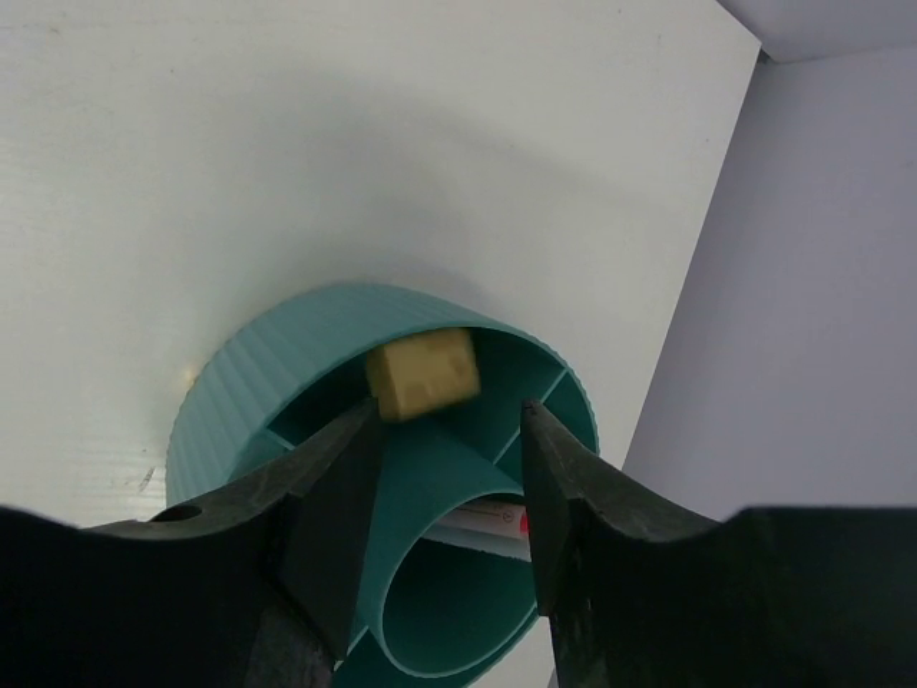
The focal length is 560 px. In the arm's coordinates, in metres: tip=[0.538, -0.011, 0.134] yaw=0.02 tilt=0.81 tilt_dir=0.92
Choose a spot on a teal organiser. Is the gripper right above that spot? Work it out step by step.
Teal organiser: at (444, 609)
Going straight down, the gripper lands at: (411, 387)
Offset right in the image ≈ 0.008 m
Offset up in the image ≈ -0.082 m
Image right, in the arm's axes = (cos(yaw), sin(yaw)) = (cos(0.02), sin(0.02)) = (1.000, 0.020)
Image up, in the arm's axes = (-sin(yaw), cos(yaw)) = (-0.020, 1.000)
Move = offset right · image right + offset up · image up = 0.008 · (1.000, 0.020) + (-0.082) · (-0.020, 1.000) = (0.010, -0.082) m
Goal = tip + move = (0.538, -0.011) + (0.010, -0.082) = (0.548, -0.093) m
Length of the move = √(0.010² + (-0.082)²) = 0.083 m
Lined up (within 0.02 m)? 0.083 ≥ 0.02, so no
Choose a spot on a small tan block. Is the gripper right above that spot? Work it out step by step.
Small tan block: at (424, 371)
Going straight down, the gripper lands at: (411, 387)
Offset right in the image ≈ 0.004 m
Offset up in the image ≈ 0.004 m
Image right, in the arm's axes = (cos(yaw), sin(yaw)) = (cos(0.02), sin(0.02)) = (1.000, 0.020)
Image up, in the arm's axes = (-sin(yaw), cos(yaw)) = (-0.020, 1.000)
Move = offset right · image right + offset up · image up = 0.004 · (1.000, 0.020) + 0.004 · (-0.020, 1.000) = (0.004, 0.004) m
Goal = tip + move = (0.538, -0.011) + (0.004, 0.004) = (0.542, -0.007) m
Length of the move = √(0.004² + 0.004²) = 0.006 m
Lined up (within 0.02 m)? 0.006 < 0.02, so yes
